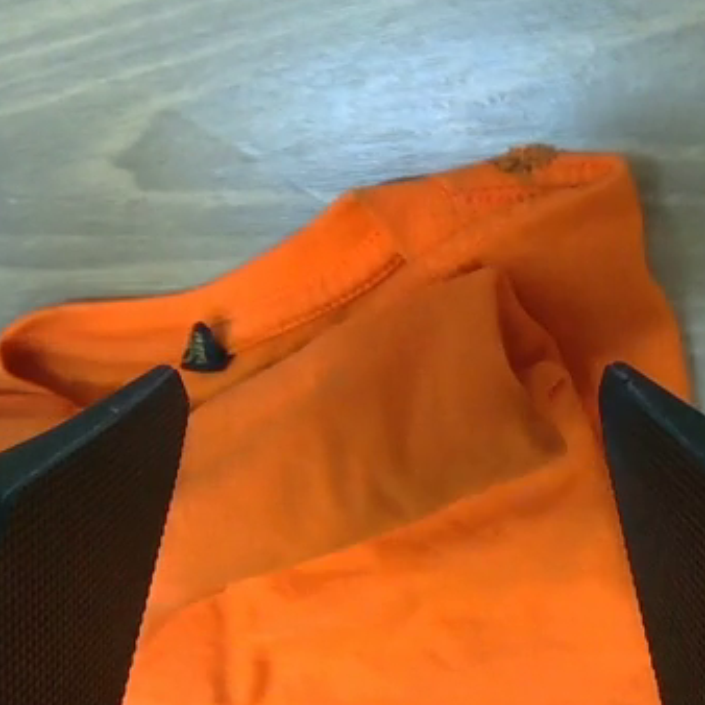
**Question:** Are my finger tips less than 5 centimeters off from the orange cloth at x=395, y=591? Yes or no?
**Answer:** No.

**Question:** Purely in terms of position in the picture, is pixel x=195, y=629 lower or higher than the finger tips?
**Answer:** Lower.

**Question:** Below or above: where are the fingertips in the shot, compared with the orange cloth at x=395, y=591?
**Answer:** Above.

